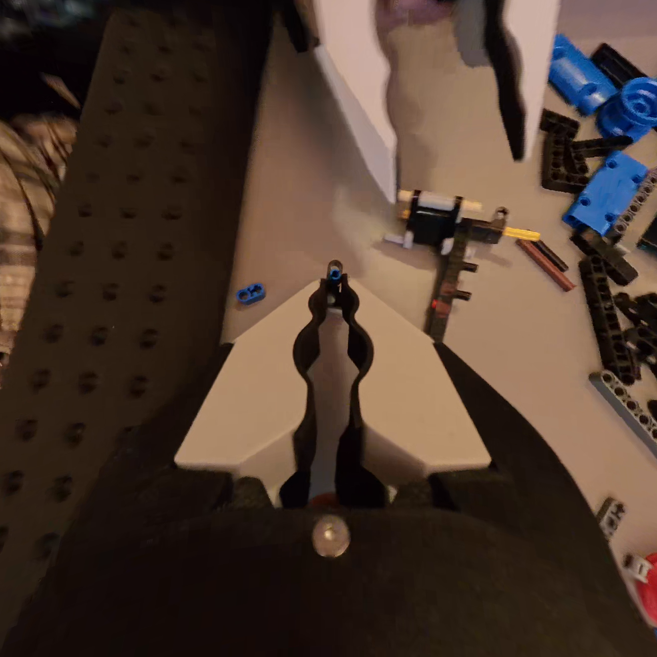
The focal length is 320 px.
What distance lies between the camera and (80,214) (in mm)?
167

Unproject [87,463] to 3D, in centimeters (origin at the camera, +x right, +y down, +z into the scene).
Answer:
(-10.4, 5.7, 14.5)

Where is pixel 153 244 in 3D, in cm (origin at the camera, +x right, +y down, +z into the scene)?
(-8.9, -4.4, 16.3)

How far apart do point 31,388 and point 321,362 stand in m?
0.134

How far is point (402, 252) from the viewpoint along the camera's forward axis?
0.183 metres

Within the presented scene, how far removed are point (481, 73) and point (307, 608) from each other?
0.283 metres

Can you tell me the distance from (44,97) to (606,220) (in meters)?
0.482

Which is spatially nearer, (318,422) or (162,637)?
(162,637)

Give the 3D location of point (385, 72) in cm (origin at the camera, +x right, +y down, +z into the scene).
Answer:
(2.2, -9.6, 11.5)

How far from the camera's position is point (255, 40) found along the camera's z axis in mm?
196

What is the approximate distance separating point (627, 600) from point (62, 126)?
1.408 feet

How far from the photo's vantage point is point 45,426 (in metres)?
0.148

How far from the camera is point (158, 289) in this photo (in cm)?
15.9

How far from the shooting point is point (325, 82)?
0.204 m

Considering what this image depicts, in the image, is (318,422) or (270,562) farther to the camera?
(318,422)

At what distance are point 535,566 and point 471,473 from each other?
0.056ft

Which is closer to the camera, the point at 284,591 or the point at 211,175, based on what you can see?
the point at 284,591

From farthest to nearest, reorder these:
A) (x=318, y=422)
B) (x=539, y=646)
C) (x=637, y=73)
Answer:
(x=637, y=73) > (x=318, y=422) > (x=539, y=646)

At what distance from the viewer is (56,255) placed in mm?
163

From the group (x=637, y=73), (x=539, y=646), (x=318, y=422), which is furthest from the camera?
(x=637, y=73)

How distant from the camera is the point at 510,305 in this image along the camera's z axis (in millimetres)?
176

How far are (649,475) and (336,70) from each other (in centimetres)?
23.2

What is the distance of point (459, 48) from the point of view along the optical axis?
0.513 feet
